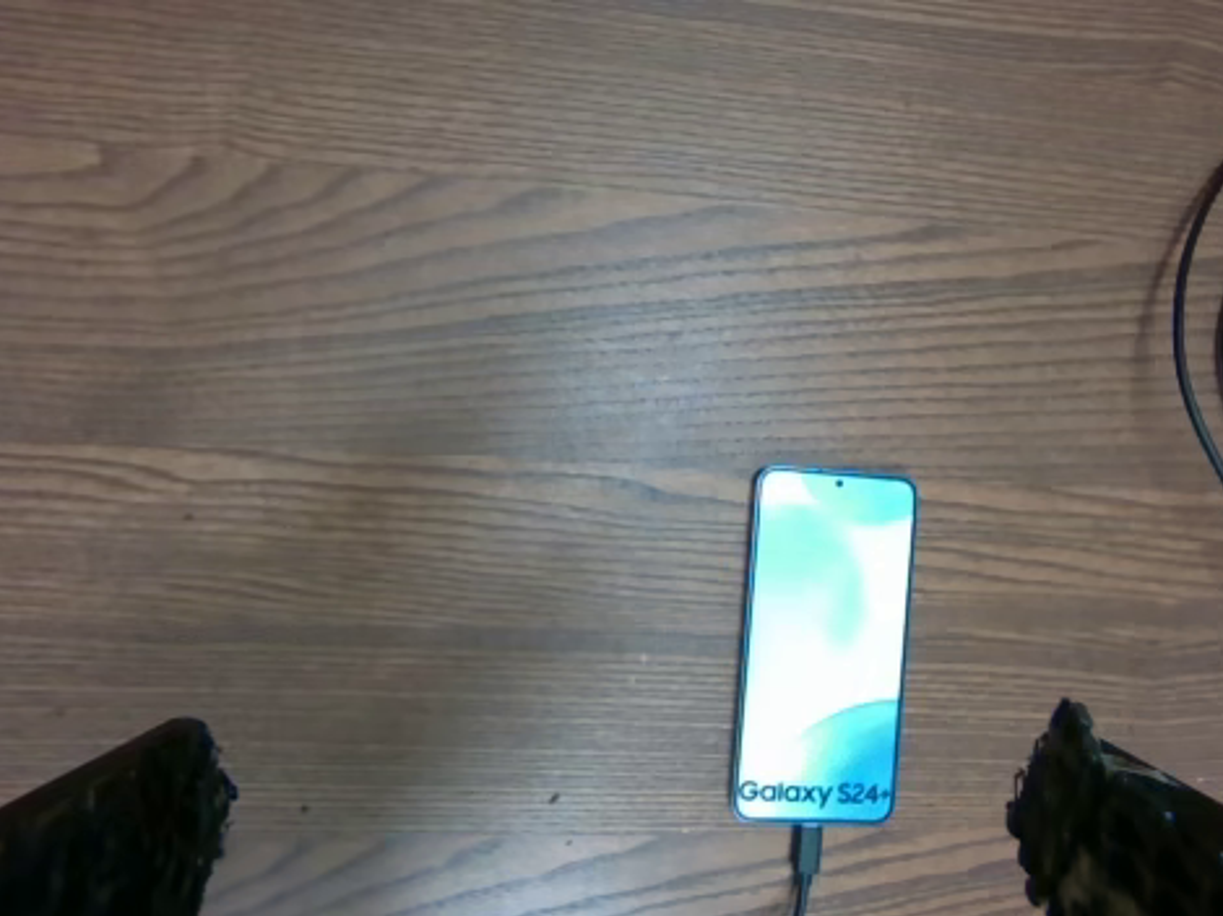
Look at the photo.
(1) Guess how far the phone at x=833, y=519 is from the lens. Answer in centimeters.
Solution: I'd say 37.7 cm.
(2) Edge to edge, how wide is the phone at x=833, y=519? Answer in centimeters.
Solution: I'd put it at 7.5 cm.
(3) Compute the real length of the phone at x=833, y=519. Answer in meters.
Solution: My estimate is 0.156 m.
